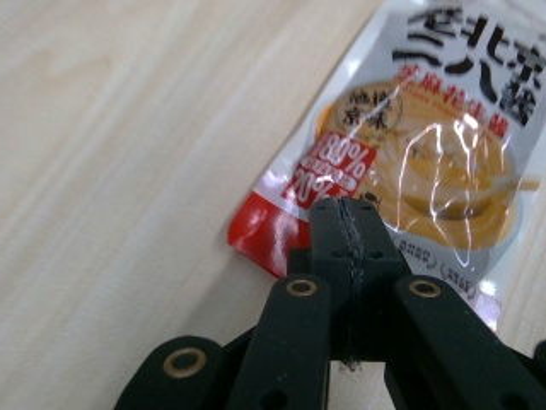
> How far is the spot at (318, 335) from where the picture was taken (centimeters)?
5.4 centimeters
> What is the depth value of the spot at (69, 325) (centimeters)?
12.2 centimeters
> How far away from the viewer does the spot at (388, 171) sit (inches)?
5.0 inches
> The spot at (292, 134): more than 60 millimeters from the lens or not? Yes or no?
Yes
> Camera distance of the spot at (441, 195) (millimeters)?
125 millimeters
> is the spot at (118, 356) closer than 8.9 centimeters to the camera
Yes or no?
No
